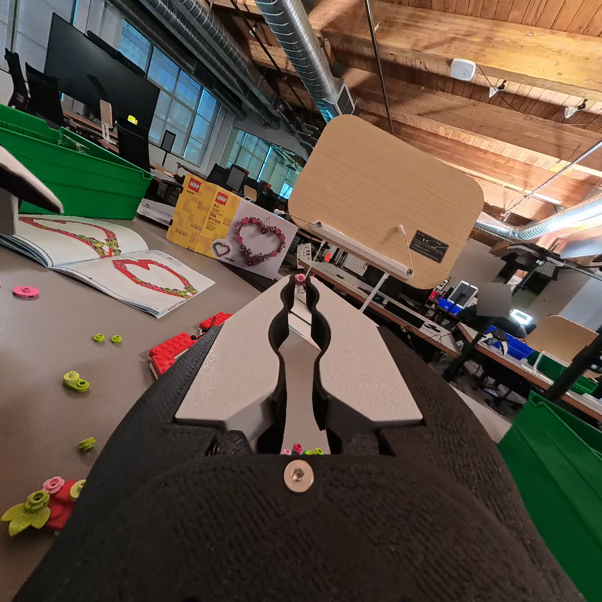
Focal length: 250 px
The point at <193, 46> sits 4.762 m from the camera.
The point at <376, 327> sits 0.095 m from the camera.
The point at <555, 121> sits 3.254 m from the camera.
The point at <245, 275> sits 0.559 m from the camera.
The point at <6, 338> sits 0.180 m from the camera.
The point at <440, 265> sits 0.488 m from the camera.
